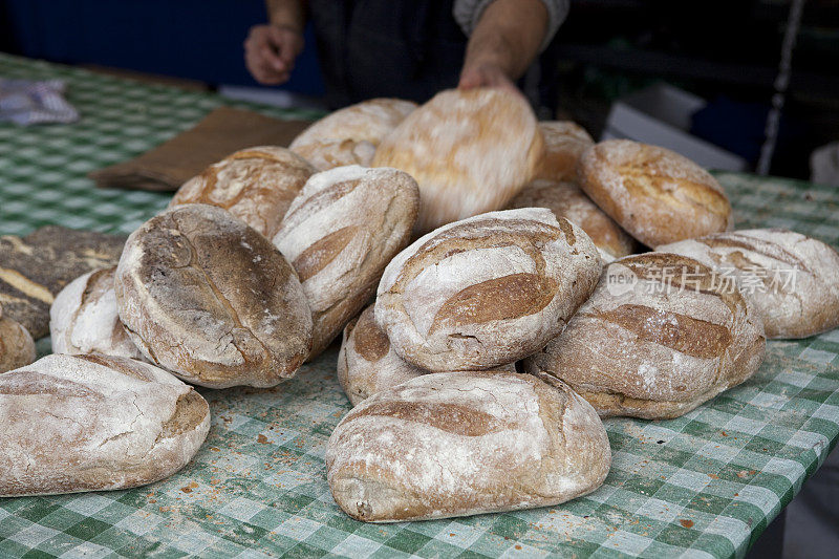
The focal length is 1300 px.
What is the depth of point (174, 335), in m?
1.286
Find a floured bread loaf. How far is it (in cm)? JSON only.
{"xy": [465, 447], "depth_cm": 119.2}
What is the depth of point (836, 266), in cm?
149.2
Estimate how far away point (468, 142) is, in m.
1.459
